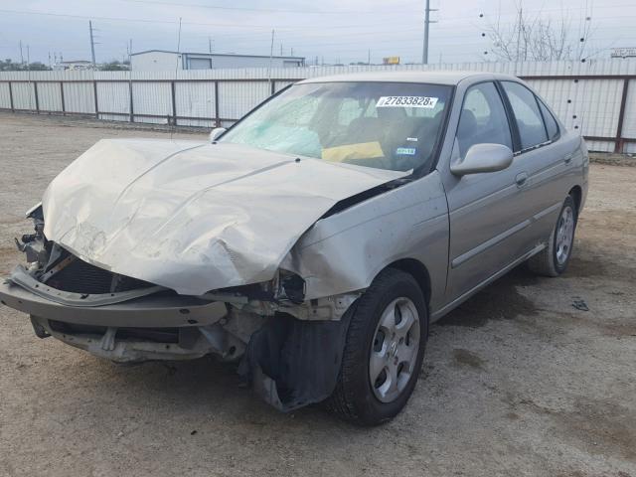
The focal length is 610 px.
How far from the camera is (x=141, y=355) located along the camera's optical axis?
279 centimetres

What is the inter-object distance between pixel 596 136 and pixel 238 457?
1495 cm

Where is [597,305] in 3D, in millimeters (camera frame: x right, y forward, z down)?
(2234, 4859, 536)

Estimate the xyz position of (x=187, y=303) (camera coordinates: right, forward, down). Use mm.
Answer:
(-553, 2576, 276)

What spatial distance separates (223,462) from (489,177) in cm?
237

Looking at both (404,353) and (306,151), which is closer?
(404,353)

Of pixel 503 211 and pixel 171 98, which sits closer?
pixel 503 211

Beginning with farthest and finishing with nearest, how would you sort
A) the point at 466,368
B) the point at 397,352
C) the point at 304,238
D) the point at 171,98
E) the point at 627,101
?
1. the point at 171,98
2. the point at 627,101
3. the point at 466,368
4. the point at 397,352
5. the point at 304,238

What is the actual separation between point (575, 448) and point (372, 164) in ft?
5.95

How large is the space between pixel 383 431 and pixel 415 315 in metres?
0.61

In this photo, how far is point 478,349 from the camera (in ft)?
13.1

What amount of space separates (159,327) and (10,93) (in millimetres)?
41525

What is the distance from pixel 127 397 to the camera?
328 cm

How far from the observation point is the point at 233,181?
3.06 m

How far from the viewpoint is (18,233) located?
6582mm

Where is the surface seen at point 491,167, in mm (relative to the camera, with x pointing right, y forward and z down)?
(979, 3436, -401)

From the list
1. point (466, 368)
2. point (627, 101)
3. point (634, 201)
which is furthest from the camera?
point (627, 101)

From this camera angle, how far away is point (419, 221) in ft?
10.3

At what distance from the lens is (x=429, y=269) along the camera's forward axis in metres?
3.29

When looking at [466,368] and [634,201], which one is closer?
[466,368]

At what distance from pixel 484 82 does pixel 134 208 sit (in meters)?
2.68

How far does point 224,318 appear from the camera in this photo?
8.75ft

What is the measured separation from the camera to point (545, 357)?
3.89m
